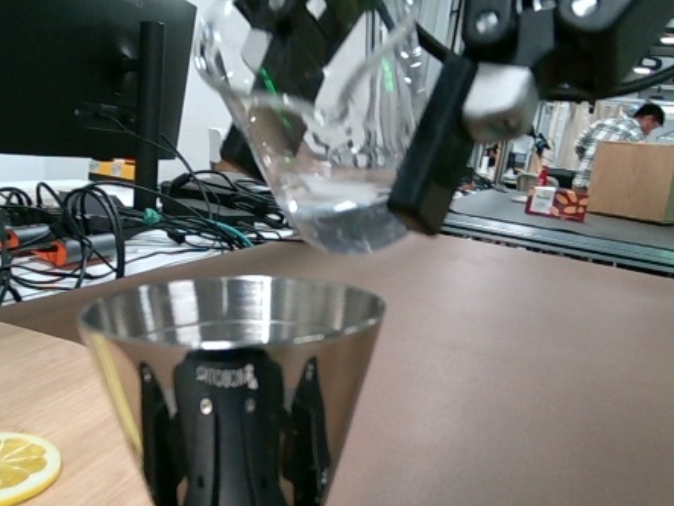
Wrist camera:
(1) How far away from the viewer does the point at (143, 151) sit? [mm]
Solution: 1007 mm.
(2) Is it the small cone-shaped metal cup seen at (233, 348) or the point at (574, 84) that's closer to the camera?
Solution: The small cone-shaped metal cup seen at (233, 348).
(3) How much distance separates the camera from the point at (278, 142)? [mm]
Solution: 171 mm.
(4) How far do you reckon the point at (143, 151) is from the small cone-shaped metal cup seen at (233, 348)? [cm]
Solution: 100.0 cm.
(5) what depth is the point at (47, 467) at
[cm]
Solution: 25.4 cm.
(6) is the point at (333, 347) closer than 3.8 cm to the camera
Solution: No.
